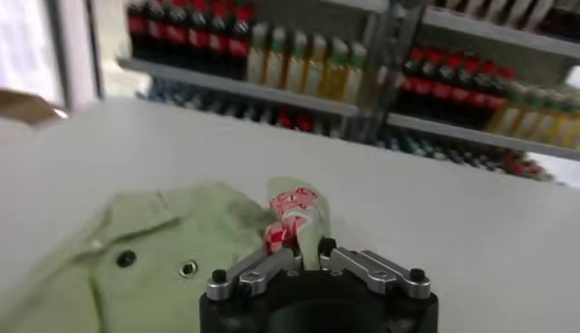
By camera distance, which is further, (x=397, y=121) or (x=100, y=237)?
(x=397, y=121)

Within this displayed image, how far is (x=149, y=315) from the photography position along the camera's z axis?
0.23 meters

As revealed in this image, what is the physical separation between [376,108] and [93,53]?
961 mm

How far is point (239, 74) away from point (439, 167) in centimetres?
78.0

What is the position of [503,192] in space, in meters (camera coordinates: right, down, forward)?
(0.406, 0.040, 0.564)

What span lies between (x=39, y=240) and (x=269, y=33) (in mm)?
973

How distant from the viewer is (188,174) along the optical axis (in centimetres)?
41.0

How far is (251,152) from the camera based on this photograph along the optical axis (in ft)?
1.64

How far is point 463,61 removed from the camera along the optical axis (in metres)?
1.11

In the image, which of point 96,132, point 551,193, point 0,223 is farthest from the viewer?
point 551,193

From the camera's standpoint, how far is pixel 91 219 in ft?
1.01

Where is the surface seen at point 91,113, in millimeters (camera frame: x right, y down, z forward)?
(-335, -97, 499)

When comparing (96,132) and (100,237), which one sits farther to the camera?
(96,132)

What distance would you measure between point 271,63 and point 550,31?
0.98 m

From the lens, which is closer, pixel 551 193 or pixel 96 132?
pixel 96 132

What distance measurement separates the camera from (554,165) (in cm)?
163.1

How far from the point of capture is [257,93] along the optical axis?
1.10 metres

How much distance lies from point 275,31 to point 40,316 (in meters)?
1.04

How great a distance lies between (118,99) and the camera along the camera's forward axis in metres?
0.57

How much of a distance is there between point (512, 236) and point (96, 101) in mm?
729

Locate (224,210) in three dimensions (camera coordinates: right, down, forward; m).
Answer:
(-0.077, 0.046, 0.351)

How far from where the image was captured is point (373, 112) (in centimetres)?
104.4

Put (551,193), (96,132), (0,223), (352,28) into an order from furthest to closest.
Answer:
(352,28) > (551,193) > (96,132) > (0,223)
